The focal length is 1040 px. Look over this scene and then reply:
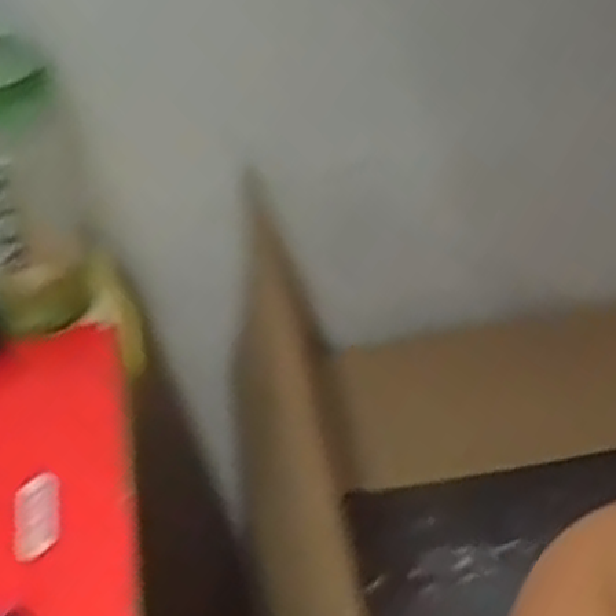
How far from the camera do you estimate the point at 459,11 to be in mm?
883

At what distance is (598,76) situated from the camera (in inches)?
33.46

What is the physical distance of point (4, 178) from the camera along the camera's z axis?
1.827 ft

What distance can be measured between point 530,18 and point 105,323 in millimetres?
442

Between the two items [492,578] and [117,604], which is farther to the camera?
[492,578]

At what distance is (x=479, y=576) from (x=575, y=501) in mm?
93

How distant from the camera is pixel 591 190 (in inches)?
39.12

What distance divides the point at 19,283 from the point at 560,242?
0.640m

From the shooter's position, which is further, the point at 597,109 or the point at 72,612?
the point at 597,109

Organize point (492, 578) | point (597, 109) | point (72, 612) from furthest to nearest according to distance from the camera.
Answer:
point (597, 109) > point (492, 578) > point (72, 612)

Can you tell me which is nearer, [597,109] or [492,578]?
[492,578]

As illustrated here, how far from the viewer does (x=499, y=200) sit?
82.9cm

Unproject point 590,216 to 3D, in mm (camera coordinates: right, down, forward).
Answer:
(285, -93, 1027)

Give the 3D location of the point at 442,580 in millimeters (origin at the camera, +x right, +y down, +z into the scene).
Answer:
(101, 204, 777)

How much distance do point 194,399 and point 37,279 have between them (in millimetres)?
269

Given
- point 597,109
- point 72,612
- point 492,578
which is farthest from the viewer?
point 597,109

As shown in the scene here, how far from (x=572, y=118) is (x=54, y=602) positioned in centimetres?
63.3

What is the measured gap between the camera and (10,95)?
1.772 ft

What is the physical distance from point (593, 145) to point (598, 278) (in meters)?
0.191

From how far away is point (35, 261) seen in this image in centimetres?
58.9

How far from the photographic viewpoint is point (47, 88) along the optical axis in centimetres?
55.0

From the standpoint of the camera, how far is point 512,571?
0.786 meters

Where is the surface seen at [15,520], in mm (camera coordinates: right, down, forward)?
(-141, 104, 538)
